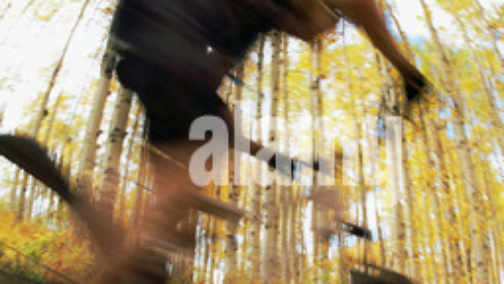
**Question:** what depth is the cyclist's jersey at (x=201, y=6) at
Reply in plain English.
**Answer:** 1.77 m.

**Question:** How far does the black shorts at (x=168, y=99) lie from the point of view of this shot? Reply in plain English.
**Answer:** About 1.78 m from the camera.

